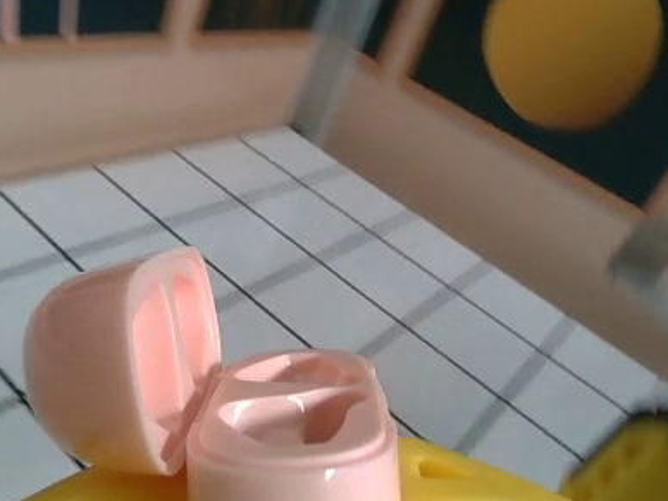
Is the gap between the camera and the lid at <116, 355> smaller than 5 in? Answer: Yes.
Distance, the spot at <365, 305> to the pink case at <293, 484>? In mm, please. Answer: 538 mm.
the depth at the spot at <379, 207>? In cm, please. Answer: 75.8 cm.
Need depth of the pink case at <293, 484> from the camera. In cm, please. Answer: 5.7 cm.
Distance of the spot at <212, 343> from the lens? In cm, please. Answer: 9.3 cm.
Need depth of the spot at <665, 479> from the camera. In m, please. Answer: 0.222 m.
